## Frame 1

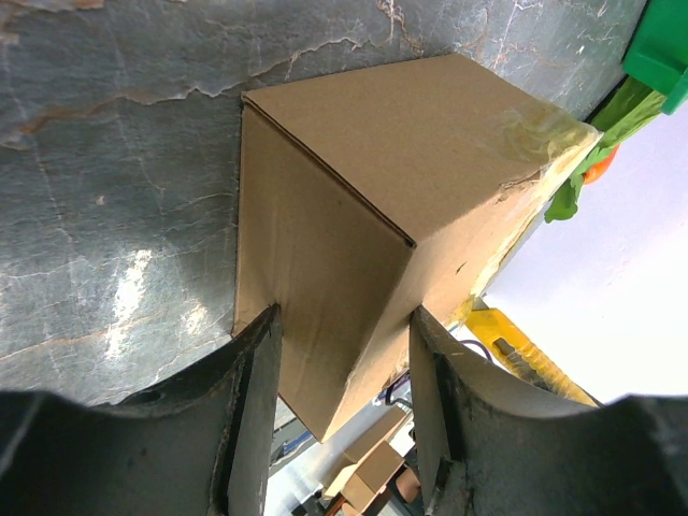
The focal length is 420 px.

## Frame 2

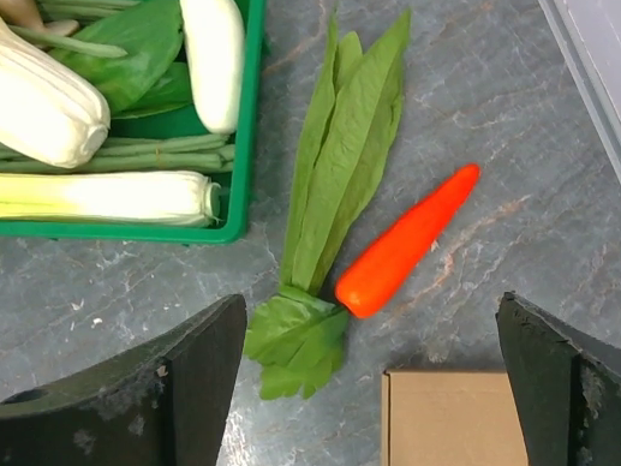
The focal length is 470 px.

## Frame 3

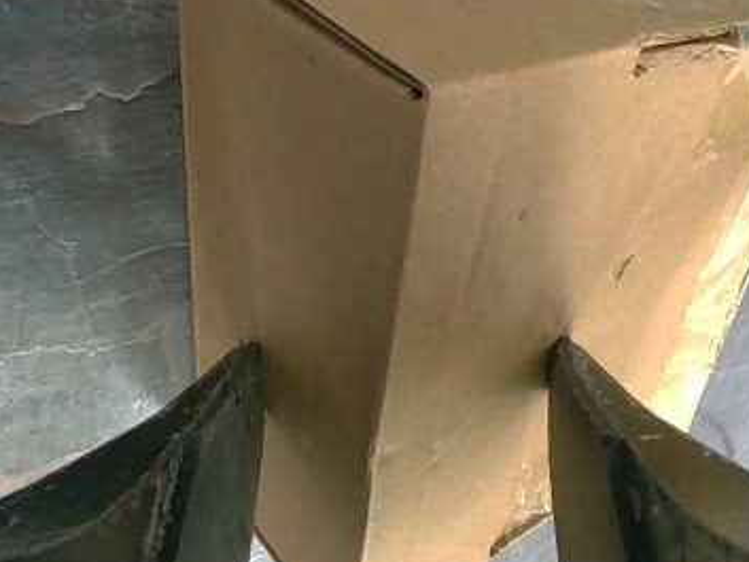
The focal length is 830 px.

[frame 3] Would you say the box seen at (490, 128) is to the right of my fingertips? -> yes
